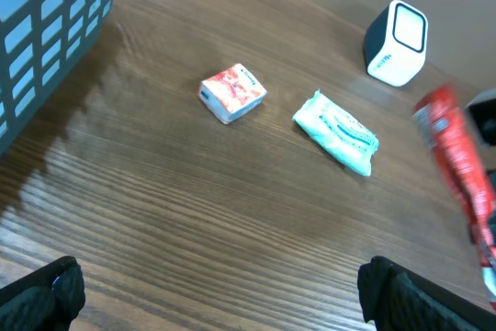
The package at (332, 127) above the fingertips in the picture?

yes

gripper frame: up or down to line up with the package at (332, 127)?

down

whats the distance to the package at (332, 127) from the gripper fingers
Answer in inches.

13.1

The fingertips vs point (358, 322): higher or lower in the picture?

higher

